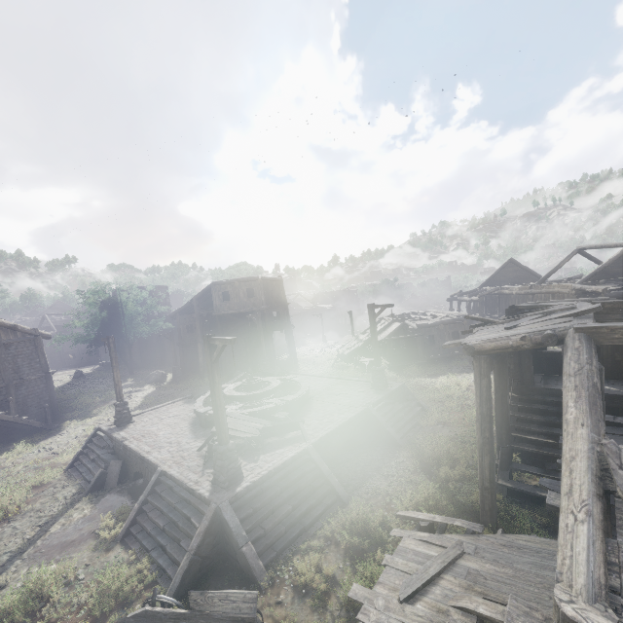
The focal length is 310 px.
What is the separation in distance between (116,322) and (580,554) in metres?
40.6

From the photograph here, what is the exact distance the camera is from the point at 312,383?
2028 centimetres

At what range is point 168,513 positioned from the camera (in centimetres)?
978

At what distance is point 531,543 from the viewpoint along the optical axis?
6.20 meters

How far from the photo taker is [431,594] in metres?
5.72

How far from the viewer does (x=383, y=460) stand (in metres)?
13.0

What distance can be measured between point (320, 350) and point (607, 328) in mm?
37481

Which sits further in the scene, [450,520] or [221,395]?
[221,395]

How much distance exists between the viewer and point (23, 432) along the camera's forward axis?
2170 centimetres

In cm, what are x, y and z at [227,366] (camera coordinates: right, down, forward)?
(-866, 566, 3203)

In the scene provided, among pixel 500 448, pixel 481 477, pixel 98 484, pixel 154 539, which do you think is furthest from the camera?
pixel 98 484

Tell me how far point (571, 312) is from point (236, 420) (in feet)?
39.7

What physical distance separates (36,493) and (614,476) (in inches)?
778

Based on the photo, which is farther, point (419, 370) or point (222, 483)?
point (419, 370)

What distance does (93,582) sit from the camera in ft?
28.3

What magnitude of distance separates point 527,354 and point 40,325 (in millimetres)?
66994

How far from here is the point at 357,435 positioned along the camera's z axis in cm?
1402

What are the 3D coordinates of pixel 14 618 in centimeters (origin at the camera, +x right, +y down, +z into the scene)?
(-733, 757, 768)

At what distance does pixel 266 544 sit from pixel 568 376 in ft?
28.2

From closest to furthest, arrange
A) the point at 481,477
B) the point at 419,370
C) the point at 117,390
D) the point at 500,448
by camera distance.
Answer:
the point at 481,477 → the point at 500,448 → the point at 117,390 → the point at 419,370

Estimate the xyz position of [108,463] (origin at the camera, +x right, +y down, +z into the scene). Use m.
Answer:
(-9.27, 6.96, 14.23)

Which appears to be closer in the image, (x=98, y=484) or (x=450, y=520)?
(x=450, y=520)

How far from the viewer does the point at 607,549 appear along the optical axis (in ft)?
13.2
